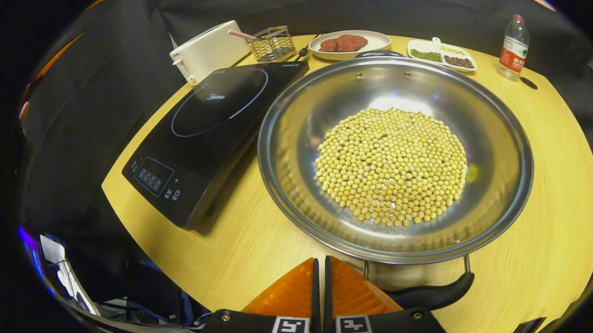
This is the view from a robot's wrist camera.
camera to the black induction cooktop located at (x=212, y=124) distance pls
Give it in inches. I'd say 11.3in.
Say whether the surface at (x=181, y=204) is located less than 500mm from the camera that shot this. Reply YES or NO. YES
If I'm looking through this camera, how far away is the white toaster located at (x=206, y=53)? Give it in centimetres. It's about 46.1cm away.
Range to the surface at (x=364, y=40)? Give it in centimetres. Roughly 43.6cm from the viewpoint.
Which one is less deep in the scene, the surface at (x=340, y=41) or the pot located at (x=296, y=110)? That's the pot located at (x=296, y=110).
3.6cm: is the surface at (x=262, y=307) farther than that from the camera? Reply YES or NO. YES
